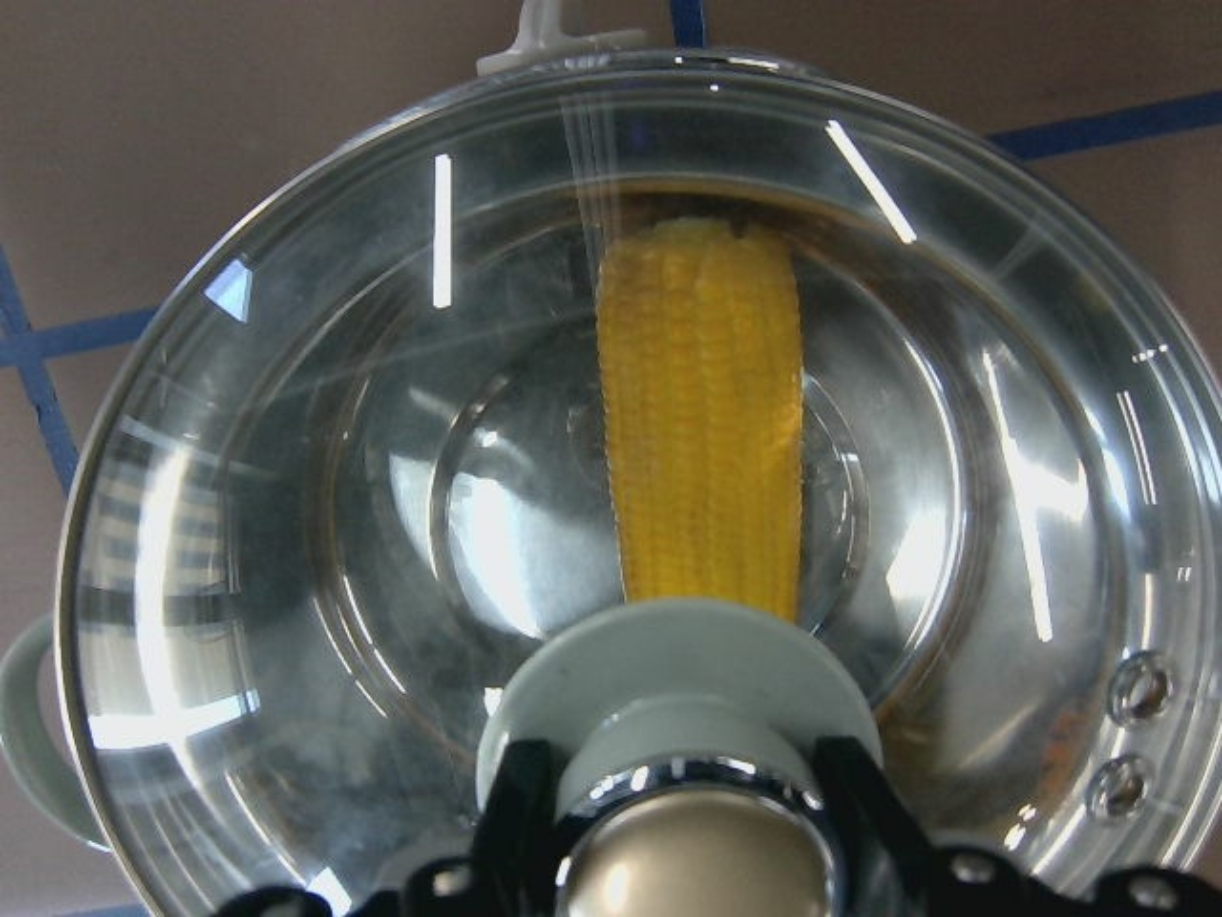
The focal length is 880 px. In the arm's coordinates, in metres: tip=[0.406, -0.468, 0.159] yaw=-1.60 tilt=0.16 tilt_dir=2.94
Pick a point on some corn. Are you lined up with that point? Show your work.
Corn: at (697, 300)
Where the gripper would land: (661, 510)
Offset right in the picture ≈ 0.006 m
Offset up in the picture ≈ 0.081 m
Picture right, in the arm's axes = (cos(yaw), sin(yaw)) = (cos(-1.60), sin(-1.60)) = (-0.029, -1.000)
Picture up, in the arm's axes = (-sin(yaw), cos(yaw)) = (1.000, -0.029)
Move = offset right × picture right + offset up × picture up = 0.006 × (-0.029, -1.000) + 0.081 × (1.000, -0.029) = (0.081, -0.008) m
New position = tip + move = (0.406, -0.468) + (0.081, -0.008) = (0.487, -0.476) m
Distance to move = √(0.081² + (-0.008)²) = 0.081 m
Lined up (within 0.02 m)? 0.081 ≥ 0.02, so no
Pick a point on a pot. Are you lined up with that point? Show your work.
Pot: at (340, 514)
Where the gripper would land: (661, 510)
Offset right in the picture ≈ -0.087 m
Offset up in the picture ≈ 0.025 m
Picture right, in the arm's axes = (cos(yaw), sin(yaw)) = (cos(-1.60), sin(-1.60)) = (-0.029, -1.000)
Picture up, in the arm's axes = (-sin(yaw), cos(yaw)) = (1.000, -0.029)
Move = offset right × picture right + offset up × picture up = -0.087 × (-0.029, -1.000) + 0.025 × (1.000, -0.029) = (0.028, 0.086) m
New position = tip + move = (0.406, -0.468) + (0.028, 0.086) = (0.434, -0.382) m
Distance to move = √(0.028² + 0.086²) = 0.090 m
Lined up (within 0.02 m)? 0.090 ≥ 0.02, so no
